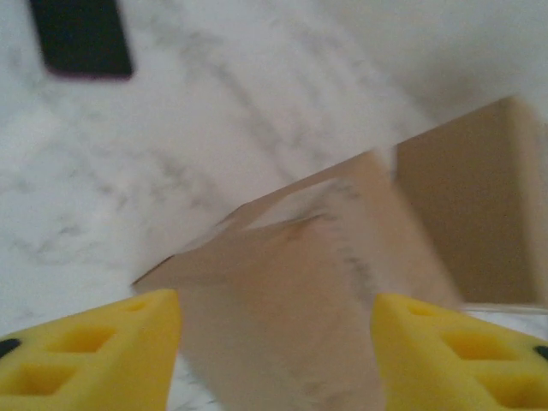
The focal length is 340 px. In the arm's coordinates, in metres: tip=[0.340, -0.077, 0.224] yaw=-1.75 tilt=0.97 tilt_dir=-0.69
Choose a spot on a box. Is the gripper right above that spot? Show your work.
Box: pixel (468, 177)
Spot straight below the gripper: (121, 302)
Offset right in the picture ≈ 0.338 m
Offset up in the picture ≈ 0.144 m
Picture right, in the arm's axes = (cos(yaw), sin(yaw)) = (cos(-1.75), sin(-1.75)) = (-0.178, -0.984)
Picture up, in the arm's axes = (-sin(yaw), cos(yaw)) = (0.984, -0.178)
Move = offset right * picture right + offset up * picture up = 0.338 * (-0.178, -0.984) + 0.144 * (0.984, -0.178) = (0.082, -0.358) m
Target = tip + move = (0.340, -0.077) + (0.082, -0.358) = (0.422, -0.435) m
Distance to move = sqrt(0.082^2 + (-0.358)^2) = 0.367 m
Lined up (within 0.02 m)? 0.367 >= 0.02, so no
